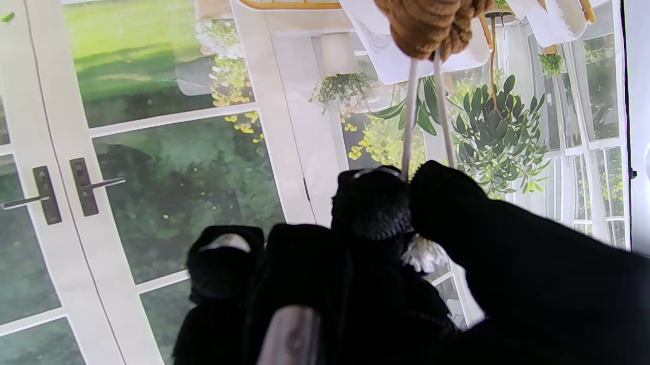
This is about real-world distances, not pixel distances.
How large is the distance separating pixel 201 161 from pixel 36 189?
0.618ft

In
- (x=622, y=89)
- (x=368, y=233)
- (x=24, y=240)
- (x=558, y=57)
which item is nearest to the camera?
(x=368, y=233)

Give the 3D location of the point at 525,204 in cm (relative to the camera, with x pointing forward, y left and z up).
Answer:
(68.5, -48.1, -6.1)

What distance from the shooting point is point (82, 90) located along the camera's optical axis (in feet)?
1.14

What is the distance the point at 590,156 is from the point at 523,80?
345 millimetres

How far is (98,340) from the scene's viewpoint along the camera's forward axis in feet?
1.16

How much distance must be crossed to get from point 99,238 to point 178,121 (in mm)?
180

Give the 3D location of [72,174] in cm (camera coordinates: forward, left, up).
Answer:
(34.1, 32.2, 0.7)

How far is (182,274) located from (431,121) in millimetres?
495

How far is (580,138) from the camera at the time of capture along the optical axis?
28.62 inches

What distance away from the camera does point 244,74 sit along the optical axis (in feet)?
1.33

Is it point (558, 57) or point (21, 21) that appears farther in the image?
point (558, 57)

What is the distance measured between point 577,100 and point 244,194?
848mm

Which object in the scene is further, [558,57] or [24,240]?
[558,57]

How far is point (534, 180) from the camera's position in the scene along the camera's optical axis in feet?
2.24

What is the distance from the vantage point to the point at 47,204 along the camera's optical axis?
1.091 feet

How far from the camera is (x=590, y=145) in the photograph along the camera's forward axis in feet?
2.45

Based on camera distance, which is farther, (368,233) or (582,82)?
(582,82)

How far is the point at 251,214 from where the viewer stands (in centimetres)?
42.0

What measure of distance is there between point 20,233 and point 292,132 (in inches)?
14.19

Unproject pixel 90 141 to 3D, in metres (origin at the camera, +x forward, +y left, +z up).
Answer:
(0.347, 0.305, 0.049)

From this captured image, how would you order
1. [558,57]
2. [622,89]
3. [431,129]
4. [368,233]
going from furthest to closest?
[622,89] > [558,57] > [431,129] > [368,233]

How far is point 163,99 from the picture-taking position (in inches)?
14.69
